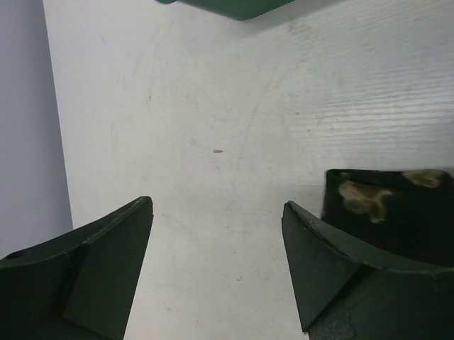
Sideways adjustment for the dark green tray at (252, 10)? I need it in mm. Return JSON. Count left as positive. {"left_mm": -24}
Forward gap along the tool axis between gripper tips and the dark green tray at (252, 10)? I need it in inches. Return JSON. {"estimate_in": 6.2}
